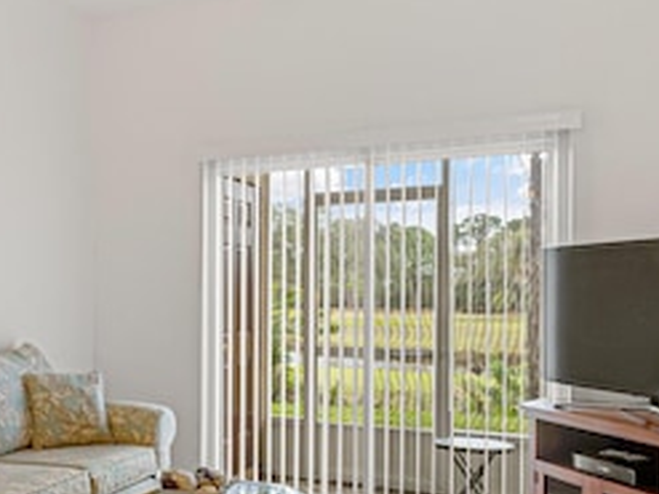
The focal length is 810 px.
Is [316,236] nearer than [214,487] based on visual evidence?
No

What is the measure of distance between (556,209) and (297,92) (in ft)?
5.02

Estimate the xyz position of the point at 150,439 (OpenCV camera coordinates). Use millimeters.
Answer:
(-903, 975, 3952)

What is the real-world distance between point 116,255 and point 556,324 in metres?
2.62

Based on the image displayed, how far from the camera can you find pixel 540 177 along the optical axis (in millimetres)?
4515

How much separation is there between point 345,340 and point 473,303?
0.72 meters

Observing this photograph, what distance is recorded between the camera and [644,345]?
3717mm

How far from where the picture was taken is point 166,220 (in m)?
5.03

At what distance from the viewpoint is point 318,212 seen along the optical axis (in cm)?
483

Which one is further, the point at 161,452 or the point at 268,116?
the point at 268,116

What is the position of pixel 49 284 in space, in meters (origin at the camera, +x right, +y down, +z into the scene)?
(-1.71, 0.22, 4.70)

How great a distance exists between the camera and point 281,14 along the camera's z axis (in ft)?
16.1

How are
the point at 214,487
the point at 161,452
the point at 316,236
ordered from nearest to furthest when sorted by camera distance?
the point at 214,487 < the point at 161,452 < the point at 316,236

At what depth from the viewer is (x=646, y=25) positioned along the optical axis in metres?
4.37

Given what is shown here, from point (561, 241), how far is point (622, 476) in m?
1.28

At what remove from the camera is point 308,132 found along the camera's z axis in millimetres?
4804

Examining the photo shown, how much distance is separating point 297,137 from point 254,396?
1.59 meters

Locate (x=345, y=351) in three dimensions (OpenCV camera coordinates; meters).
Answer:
(0.06, 0.60, 4.73)

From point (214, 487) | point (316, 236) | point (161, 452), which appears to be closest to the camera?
point (214, 487)

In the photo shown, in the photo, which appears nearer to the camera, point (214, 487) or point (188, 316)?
point (214, 487)

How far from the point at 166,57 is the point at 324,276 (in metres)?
1.72

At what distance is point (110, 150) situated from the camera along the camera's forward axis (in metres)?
5.16

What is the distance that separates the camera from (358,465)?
15.5ft
